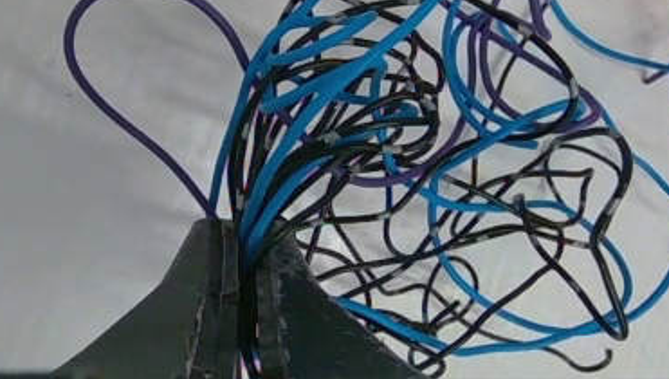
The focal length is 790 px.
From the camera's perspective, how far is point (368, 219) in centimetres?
20.9

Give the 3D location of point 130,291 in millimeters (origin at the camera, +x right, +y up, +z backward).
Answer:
(-53, -26, -195)

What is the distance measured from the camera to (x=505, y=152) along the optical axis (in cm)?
22.9

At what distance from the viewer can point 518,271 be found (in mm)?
237

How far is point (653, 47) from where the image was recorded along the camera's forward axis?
0.24 m

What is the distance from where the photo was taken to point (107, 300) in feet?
0.63

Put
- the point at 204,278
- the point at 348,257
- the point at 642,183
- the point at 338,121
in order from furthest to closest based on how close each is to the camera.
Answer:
the point at 642,183 → the point at 348,257 → the point at 338,121 → the point at 204,278

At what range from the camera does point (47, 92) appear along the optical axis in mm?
181

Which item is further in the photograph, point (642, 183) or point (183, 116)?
point (642, 183)

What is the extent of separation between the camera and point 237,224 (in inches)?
5.34

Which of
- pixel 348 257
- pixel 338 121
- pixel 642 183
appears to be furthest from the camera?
pixel 642 183

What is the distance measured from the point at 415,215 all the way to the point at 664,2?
10.4 centimetres

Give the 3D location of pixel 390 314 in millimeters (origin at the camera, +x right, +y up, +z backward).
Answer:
(14, -35, -223)

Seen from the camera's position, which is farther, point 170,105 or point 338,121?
point 170,105

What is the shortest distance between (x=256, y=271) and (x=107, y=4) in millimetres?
96

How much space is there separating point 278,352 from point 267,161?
57mm

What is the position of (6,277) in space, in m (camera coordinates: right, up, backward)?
(-0.081, -0.022, -0.183)

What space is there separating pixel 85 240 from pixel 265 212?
7.5 cm

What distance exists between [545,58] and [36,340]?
160 mm

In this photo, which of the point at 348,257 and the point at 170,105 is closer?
the point at 170,105

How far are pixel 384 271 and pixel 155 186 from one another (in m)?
0.07

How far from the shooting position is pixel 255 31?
198mm

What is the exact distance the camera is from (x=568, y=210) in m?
0.24
